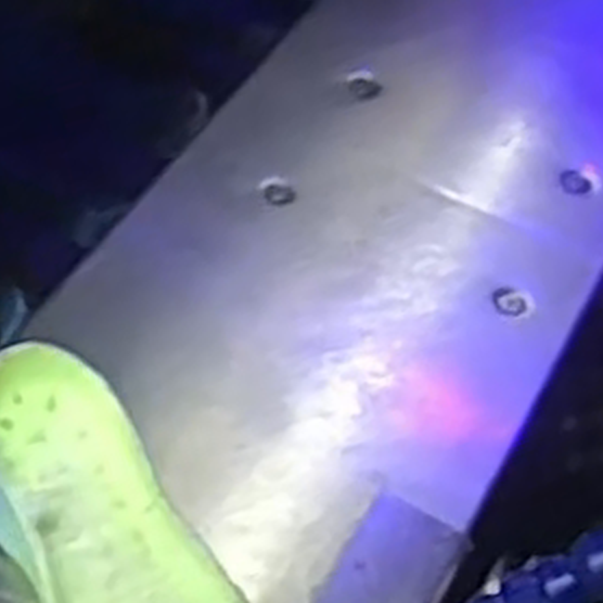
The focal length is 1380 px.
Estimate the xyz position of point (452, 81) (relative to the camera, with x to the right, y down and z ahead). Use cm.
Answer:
(9.5, -13.9, 87.1)

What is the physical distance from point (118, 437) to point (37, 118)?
329 mm

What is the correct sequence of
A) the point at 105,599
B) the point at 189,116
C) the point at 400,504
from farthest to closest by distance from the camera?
the point at 189,116 > the point at 400,504 > the point at 105,599

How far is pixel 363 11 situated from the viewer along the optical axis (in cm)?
89.3

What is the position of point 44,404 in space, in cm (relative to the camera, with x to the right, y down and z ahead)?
(-11.7, 4.7, 62.5)

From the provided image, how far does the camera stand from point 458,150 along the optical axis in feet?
2.72

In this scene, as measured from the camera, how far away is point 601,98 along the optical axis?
2.899 ft

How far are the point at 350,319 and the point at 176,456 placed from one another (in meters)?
0.12

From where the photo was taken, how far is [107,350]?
0.69m

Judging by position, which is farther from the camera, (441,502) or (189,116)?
(189,116)

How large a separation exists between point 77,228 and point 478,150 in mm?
245

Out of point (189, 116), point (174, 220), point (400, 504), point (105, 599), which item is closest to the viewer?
point (105, 599)

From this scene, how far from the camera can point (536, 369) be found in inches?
28.42

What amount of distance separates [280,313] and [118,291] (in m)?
0.09

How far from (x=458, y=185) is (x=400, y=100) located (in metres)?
0.07

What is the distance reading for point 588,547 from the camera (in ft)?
1.68

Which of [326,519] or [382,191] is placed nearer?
[326,519]

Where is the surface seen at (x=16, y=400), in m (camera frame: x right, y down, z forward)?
(-0.130, 0.045, 0.623)

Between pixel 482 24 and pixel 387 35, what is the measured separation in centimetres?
8.2

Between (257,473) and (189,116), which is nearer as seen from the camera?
(257,473)

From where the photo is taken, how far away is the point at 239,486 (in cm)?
64.1

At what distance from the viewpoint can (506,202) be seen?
0.80 meters

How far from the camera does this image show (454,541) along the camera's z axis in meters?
0.64
